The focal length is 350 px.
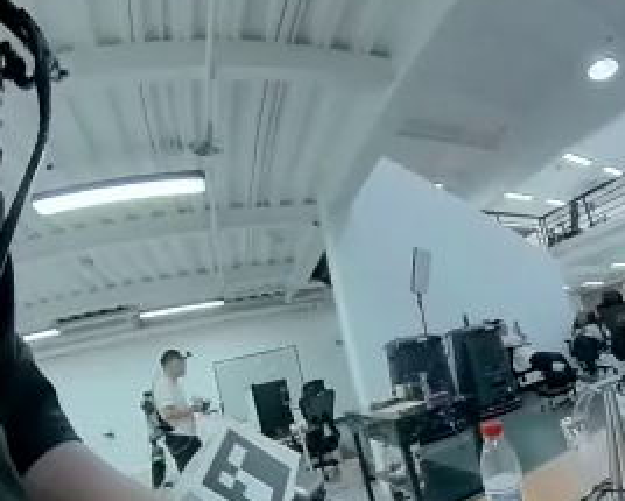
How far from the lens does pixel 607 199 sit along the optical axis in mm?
4505

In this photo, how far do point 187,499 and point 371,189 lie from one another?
13.165ft

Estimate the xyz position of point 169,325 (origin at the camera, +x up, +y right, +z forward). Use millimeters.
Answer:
(-884, -1928, 4905)

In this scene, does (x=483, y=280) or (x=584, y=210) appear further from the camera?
(x=584, y=210)

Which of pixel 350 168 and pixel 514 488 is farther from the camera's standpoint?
pixel 350 168

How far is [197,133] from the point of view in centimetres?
273.0

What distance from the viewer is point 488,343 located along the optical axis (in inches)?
131.93

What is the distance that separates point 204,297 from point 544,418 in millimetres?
4438

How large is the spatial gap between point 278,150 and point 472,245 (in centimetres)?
245.5

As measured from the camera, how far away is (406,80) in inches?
82.12

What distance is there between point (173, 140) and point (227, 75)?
89.2cm

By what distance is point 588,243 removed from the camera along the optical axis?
4.376 meters

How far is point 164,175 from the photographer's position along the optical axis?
8.629ft

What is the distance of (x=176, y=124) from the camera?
2602 mm

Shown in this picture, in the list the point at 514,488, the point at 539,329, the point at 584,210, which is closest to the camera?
the point at 514,488

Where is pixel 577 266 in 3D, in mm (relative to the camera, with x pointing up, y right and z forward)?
(-6, 3845, 4358)

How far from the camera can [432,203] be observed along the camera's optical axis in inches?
163.35

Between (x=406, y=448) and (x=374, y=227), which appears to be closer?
(x=406, y=448)

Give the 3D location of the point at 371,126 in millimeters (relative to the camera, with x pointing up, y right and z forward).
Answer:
(843, 358, 2490)

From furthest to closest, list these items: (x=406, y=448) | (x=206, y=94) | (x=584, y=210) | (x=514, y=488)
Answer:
(x=584, y=210), (x=206, y=94), (x=406, y=448), (x=514, y=488)

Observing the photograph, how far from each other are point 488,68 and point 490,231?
1.964 meters

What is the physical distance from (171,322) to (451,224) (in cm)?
378.2

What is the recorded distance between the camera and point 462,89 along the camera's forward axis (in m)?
3.405
